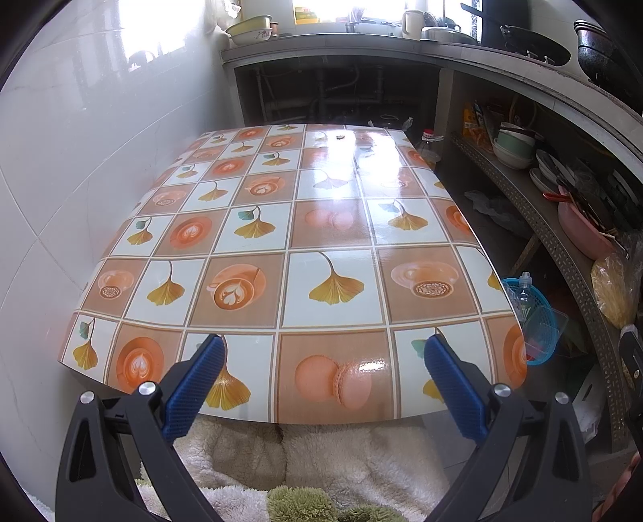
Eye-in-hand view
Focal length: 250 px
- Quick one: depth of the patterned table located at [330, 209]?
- 12.3 inches
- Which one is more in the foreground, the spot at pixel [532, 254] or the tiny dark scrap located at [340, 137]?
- the tiny dark scrap located at [340, 137]
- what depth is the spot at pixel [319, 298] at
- 8.9 inches
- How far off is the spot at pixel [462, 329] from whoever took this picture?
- 7.5 inches
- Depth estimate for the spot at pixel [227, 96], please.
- 34.3 inches
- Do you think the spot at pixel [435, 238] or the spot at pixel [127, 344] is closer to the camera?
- the spot at pixel [127, 344]
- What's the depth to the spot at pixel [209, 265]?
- 10.3 inches
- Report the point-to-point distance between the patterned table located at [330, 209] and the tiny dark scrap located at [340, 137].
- 10.5 inches
